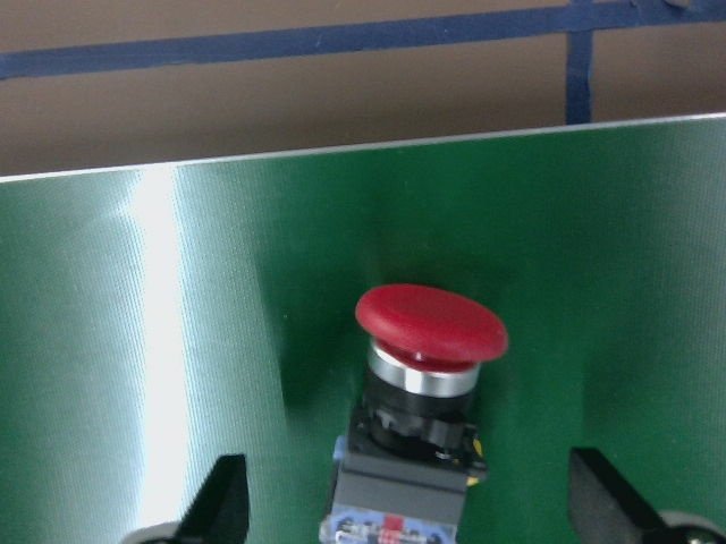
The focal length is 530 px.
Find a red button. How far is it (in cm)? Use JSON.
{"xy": [445, 329], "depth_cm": 13.6}
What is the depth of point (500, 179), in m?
0.147
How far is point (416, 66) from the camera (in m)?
0.205
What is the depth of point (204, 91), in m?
0.208
